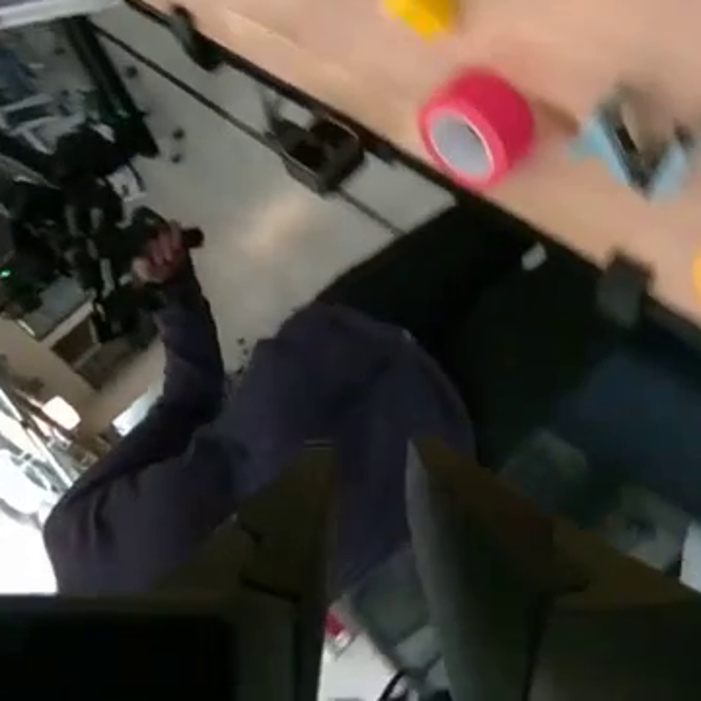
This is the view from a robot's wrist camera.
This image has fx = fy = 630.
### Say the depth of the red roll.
~0.317 m

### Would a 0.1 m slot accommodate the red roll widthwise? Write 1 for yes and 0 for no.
1

